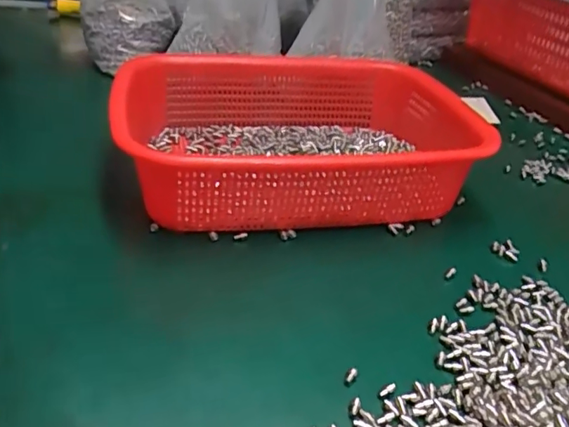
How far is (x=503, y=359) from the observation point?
0.304m

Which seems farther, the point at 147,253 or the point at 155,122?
the point at 155,122

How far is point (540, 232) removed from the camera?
16.76 inches

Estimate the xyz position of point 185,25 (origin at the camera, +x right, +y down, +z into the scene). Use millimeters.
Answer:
(-110, -209, 587)

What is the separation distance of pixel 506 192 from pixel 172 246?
302mm

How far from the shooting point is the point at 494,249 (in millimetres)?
399

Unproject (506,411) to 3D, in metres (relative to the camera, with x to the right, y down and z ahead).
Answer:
(0.112, 0.100, 0.267)

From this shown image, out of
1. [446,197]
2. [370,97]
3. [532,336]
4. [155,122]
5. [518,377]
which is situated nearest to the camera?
[518,377]

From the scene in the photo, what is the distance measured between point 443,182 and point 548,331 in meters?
0.127

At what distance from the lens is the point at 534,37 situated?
0.637 metres

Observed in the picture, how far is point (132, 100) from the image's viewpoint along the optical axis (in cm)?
45.8

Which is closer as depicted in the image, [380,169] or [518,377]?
[518,377]

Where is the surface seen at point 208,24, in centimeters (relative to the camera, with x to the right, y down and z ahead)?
(-8.6, -21.6, 60.2)

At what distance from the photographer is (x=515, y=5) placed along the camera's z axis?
66.3 centimetres

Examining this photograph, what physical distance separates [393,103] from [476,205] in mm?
143

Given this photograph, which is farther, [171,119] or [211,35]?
[211,35]

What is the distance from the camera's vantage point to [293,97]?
1.726 ft

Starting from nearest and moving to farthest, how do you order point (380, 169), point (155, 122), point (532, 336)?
point (532, 336) → point (380, 169) → point (155, 122)

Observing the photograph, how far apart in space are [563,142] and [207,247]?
436 millimetres

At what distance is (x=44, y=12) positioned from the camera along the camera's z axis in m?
0.906

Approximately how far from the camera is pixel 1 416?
0.251 metres

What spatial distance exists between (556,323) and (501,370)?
0.214ft

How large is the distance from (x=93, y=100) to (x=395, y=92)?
0.449m
